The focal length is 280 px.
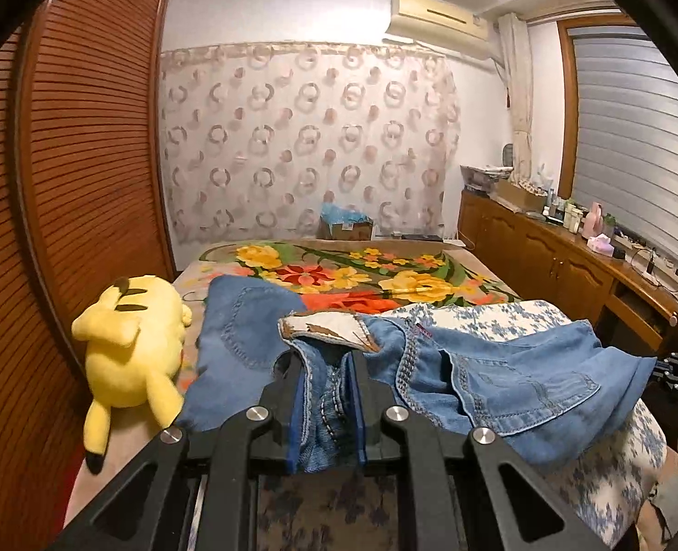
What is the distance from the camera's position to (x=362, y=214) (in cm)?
206.3

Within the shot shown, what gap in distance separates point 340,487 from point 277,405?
7.69 inches

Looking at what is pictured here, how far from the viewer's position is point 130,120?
66.5cm

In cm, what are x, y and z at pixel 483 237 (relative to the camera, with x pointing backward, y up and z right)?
(-192.3, 29.5, 108.0)

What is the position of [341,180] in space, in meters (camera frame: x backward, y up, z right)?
(-1.989, 0.685, 0.018)

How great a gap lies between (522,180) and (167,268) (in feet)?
7.538

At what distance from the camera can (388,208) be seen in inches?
83.07

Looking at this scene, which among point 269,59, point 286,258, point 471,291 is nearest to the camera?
point 471,291

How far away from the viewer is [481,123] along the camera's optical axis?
188.9 cm

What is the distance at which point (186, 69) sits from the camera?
1411 mm

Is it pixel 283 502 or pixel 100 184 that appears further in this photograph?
pixel 100 184

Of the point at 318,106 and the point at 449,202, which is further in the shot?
the point at 449,202

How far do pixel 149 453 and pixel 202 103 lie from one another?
216.4 centimetres

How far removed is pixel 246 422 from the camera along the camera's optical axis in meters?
0.067

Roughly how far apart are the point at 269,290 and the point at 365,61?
6.603 ft

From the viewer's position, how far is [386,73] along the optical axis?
65.92 inches

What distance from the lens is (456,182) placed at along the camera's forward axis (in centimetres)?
209.3

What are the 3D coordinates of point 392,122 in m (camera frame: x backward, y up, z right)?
(-1.846, 1.115, 0.398)

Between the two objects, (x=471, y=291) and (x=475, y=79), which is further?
(x=475, y=79)

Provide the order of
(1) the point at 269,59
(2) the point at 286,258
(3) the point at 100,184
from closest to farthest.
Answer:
(3) the point at 100,184
(2) the point at 286,258
(1) the point at 269,59

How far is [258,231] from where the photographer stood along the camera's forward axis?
6.706ft

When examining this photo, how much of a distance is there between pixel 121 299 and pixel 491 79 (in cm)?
274.9

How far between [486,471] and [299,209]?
6.794 feet
